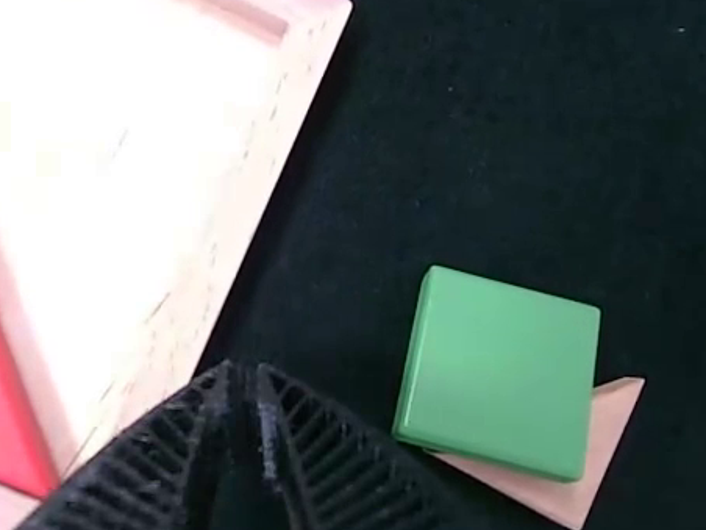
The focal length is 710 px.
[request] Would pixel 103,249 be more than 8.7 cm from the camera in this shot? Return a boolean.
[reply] True
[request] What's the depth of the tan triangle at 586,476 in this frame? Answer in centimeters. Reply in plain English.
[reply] From the lens, the tan triangle at 586,476 is about 14.5 cm away.
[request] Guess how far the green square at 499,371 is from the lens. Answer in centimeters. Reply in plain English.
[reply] The green square at 499,371 has a depth from the camera of 13.6 cm.
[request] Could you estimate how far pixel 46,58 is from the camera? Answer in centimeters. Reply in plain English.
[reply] Pixel 46,58 has a depth from the camera of 13.6 cm.
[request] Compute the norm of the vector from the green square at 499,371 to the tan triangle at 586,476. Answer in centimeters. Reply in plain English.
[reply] The distance of the green square at 499,371 from the tan triangle at 586,476 is about 3.0 cm.
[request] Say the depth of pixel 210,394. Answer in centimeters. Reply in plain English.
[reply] Pixel 210,394 appears at a camera distance of 11.7 cm.
